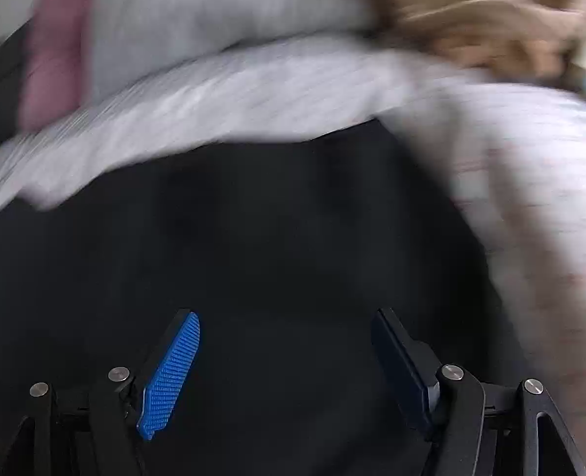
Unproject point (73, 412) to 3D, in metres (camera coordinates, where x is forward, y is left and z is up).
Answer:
(0.056, 0.059, -0.048)

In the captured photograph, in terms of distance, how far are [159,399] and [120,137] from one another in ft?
1.927

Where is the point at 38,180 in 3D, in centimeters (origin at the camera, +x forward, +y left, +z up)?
(50.5, 58.7, 13.1)

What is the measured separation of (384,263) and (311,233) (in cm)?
7.2

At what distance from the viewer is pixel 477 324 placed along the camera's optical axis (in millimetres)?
197

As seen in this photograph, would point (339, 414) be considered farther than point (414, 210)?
No

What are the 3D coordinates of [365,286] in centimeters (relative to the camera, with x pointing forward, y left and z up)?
(23.9, -5.9, -3.9)

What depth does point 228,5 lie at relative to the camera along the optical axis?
58.9 centimetres

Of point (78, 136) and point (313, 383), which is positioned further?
point (78, 136)

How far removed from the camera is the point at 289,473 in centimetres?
16.3

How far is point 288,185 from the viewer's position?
31.6 centimetres

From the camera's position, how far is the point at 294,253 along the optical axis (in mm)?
269

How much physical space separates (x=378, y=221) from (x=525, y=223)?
5.75 inches

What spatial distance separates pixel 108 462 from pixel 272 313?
202 mm

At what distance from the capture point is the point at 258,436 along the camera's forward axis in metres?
0.183

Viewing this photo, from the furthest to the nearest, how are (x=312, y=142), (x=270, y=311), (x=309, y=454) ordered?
(x=312, y=142) > (x=270, y=311) > (x=309, y=454)

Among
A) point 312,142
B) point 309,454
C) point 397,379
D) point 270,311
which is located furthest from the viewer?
point 312,142

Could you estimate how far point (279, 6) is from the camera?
0.613 metres

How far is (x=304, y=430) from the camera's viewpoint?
0.597 feet

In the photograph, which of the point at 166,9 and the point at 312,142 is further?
the point at 166,9

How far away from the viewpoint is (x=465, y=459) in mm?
43

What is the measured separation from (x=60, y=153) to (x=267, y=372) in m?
0.663

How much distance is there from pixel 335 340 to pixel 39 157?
781mm
